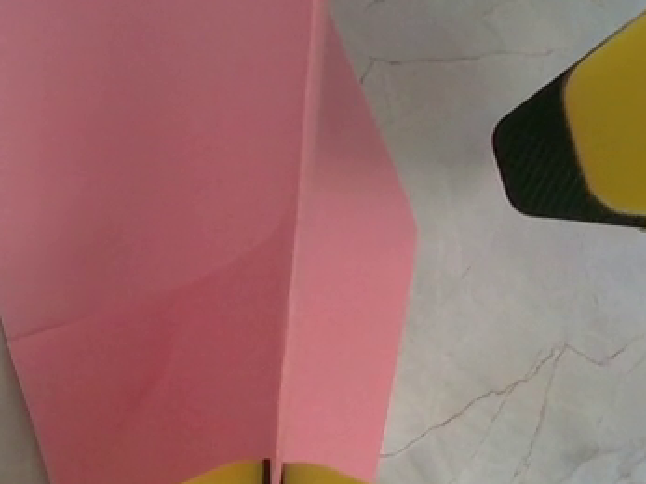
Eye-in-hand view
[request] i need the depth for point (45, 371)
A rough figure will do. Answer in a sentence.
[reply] The distance between the camera and point (45, 371) comes out to 10 cm.
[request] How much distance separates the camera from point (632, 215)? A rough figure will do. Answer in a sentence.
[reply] The distance between the camera and point (632, 215) comes out to 7 cm.
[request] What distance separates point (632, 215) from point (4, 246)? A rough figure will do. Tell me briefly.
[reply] The Euclidean distance from point (632, 215) to point (4, 246) measures 8 cm.
